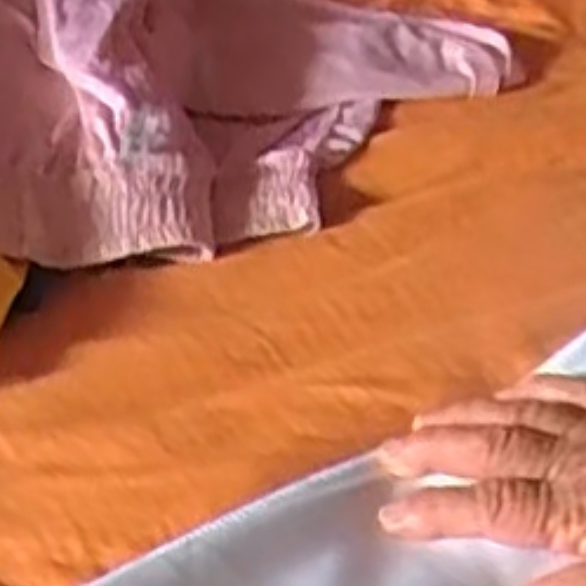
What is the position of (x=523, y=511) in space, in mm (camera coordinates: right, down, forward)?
(82, 78, 473)

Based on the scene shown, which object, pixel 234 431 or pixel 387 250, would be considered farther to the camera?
pixel 387 250

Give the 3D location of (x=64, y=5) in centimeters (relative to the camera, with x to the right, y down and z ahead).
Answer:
(-12.2, -15.4, 70.2)

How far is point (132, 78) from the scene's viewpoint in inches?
25.94

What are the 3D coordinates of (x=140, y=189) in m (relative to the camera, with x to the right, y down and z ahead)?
(-0.072, -0.049, 0.615)

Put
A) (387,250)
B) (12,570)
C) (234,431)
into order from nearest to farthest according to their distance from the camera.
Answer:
(12,570) < (234,431) < (387,250)

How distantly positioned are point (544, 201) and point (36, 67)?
27.1cm

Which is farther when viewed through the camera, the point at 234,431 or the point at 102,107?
the point at 102,107

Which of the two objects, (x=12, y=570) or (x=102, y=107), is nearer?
(x=12, y=570)

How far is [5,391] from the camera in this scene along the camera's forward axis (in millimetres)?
544

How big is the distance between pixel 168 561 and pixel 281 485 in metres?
0.07

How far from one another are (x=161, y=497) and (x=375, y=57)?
338 mm

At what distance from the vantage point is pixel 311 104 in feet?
2.37

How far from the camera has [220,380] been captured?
1.819 feet

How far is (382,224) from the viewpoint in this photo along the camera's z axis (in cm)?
64.6

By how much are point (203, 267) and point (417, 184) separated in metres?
0.13

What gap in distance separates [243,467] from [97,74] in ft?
0.80

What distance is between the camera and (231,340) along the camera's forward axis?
1.888 ft

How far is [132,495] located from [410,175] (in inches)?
10.06

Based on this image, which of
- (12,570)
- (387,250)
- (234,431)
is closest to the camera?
(12,570)

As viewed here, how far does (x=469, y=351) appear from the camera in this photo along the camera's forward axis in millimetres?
565

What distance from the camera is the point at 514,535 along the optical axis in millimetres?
476

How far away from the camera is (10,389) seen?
1.793 ft
